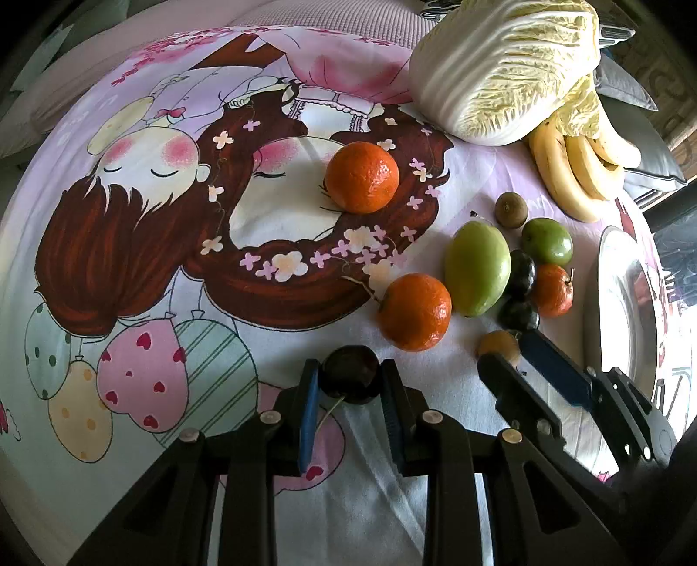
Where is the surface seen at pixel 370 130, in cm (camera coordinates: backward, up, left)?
(-16.6, 12.2, -1.7)

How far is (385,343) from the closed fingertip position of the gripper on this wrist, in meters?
0.023

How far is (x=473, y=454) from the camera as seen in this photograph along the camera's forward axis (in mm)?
65

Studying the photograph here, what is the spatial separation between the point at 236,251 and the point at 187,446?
9.8 centimetres

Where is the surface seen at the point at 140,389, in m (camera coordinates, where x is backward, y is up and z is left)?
(-0.104, -0.047, 0.109)

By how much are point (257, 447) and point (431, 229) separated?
14.6 cm

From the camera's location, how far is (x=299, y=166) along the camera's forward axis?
14.9 cm

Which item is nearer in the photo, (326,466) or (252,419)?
(252,419)

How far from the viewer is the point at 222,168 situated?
0.138m

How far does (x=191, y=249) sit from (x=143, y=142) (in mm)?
100

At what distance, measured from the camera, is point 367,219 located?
0.150 m

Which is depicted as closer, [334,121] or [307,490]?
[307,490]

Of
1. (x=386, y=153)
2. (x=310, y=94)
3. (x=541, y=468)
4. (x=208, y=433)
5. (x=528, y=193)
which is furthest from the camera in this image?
(x=528, y=193)

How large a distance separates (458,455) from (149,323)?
0.149 m

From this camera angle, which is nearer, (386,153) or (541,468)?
(541,468)

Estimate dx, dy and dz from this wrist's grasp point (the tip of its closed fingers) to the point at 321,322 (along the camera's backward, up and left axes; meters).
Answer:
(0.000, 0.023, 0.012)

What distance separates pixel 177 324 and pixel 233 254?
4.7cm

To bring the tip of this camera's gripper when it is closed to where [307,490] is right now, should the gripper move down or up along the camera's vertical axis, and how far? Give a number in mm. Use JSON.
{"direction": "down", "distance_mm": 62}

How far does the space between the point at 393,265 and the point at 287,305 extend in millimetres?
61

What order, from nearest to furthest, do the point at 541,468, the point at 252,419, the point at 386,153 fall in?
the point at 541,468, the point at 252,419, the point at 386,153

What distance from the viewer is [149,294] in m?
0.115

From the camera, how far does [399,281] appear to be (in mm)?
120

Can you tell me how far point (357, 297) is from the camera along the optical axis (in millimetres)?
137

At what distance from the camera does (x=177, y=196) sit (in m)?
0.128

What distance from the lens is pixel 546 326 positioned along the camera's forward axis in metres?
0.155

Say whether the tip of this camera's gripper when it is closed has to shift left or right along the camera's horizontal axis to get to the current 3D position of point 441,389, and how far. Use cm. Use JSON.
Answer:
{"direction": "right", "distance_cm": 5.1}

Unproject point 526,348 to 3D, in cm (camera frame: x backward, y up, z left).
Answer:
(-12.5, -2.8, -10.1)
